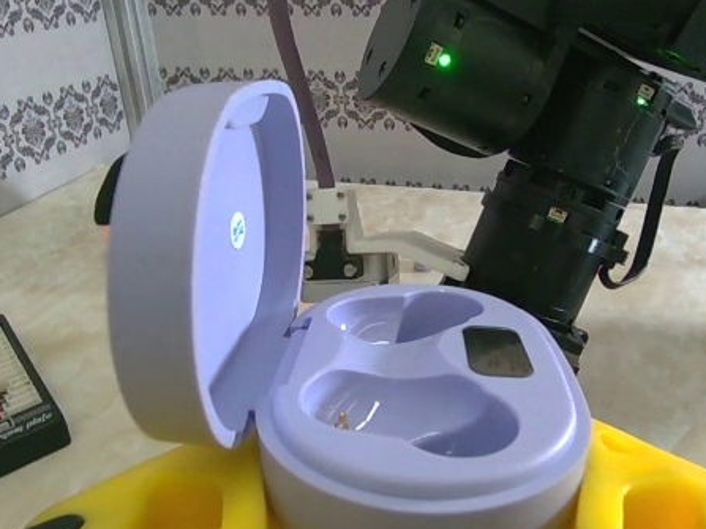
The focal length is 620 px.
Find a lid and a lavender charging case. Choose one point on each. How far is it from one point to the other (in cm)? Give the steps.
Lid: pixel (242, 174), depth: about 9.5 cm
Lavender charging case: pixel (420, 419), depth: about 7.5 cm
Gap in the image plane: about 4.1 cm
Depth gap = 9.5 - 7.5 = 2.0 cm
Straight-line distance = sqrt(gap in the image plane^2 + depth gap^2) = sqrt(4.1^2 + 2.0^2) = 4.6 cm
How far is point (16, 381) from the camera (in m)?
0.363
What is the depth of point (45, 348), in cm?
41.9
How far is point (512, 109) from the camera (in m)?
0.230
